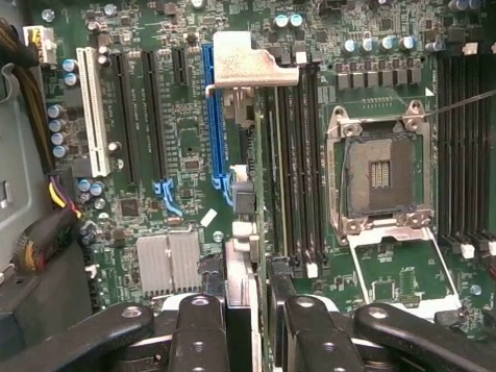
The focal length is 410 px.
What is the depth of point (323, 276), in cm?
30.7
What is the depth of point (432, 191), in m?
0.301
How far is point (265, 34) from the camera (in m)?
0.281
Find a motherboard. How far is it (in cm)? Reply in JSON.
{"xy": [320, 143], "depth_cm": 29.2}
